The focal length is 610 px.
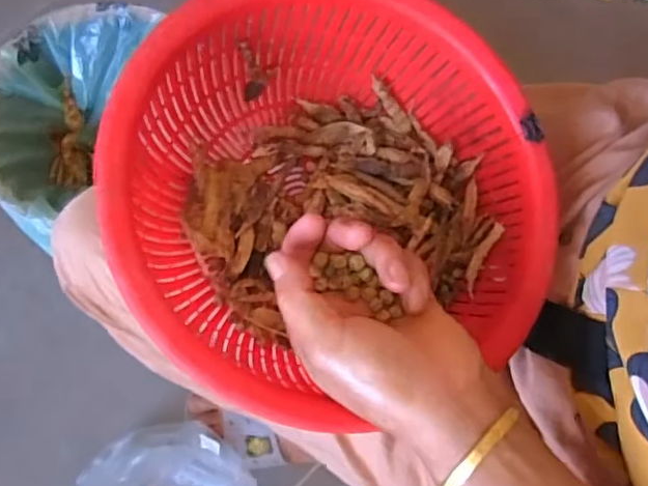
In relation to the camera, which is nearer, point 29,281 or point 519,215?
point 519,215

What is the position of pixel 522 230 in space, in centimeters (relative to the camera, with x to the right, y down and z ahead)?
(12.3, -0.8, 37.8)

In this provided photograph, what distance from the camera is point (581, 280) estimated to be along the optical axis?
1.164 ft

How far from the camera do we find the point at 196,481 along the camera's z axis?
0.652 metres

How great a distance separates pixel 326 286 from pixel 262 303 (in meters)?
0.067

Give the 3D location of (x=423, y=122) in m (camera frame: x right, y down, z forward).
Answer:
(0.071, -0.085, 0.427)

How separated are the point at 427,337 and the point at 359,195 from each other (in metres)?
0.140

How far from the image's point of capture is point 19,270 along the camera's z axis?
0.788 metres

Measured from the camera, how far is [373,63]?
411 mm

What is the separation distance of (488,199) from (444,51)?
0.333ft

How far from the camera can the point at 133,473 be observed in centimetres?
64.7

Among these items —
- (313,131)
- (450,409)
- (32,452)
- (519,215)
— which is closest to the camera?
(450,409)

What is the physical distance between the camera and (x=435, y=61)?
392 mm

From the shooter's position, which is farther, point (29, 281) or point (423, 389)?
point (29, 281)

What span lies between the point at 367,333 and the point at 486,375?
61mm

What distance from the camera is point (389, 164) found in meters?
0.421

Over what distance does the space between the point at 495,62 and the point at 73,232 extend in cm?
31.2

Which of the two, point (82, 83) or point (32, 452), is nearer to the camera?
point (82, 83)

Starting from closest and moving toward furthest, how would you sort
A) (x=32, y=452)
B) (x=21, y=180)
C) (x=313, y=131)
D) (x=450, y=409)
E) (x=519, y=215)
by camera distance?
(x=450, y=409) → (x=519, y=215) → (x=313, y=131) → (x=21, y=180) → (x=32, y=452)

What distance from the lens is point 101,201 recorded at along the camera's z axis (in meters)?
0.294

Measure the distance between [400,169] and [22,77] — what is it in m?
0.457

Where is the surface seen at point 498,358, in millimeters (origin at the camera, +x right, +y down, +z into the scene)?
(97, 63, 342)

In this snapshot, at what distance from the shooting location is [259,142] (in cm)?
42.1
